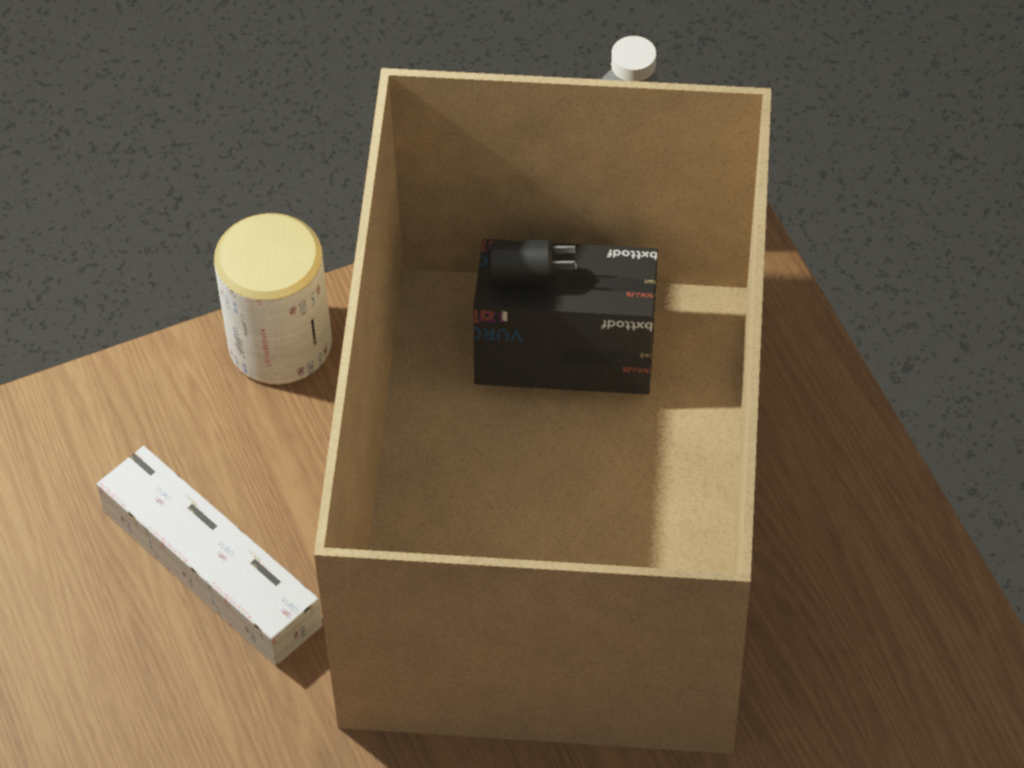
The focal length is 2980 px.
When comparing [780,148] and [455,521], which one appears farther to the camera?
[780,148]

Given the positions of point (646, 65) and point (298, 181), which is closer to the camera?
point (646, 65)

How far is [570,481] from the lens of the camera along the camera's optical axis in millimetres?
2060

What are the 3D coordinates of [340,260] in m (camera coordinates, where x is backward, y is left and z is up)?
(-3.045, 0.175, 0.126)

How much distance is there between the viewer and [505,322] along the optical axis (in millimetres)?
2046

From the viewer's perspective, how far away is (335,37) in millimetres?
3215

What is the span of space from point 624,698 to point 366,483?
240 millimetres

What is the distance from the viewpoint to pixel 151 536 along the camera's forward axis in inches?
79.04

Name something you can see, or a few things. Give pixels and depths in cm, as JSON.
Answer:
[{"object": "can", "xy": [273, 298], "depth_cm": 202.5}]

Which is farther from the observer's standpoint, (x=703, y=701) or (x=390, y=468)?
(x=390, y=468)

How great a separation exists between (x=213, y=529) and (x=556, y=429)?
0.836 feet

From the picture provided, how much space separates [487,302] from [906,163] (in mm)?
1159

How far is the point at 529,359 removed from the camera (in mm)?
2068

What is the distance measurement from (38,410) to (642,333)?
43.2cm

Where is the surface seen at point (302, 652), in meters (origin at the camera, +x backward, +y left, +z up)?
(-1.990, 0.140, -0.179)

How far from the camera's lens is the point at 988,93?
315.6cm

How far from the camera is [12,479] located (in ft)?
6.798

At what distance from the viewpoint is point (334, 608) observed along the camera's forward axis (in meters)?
1.828
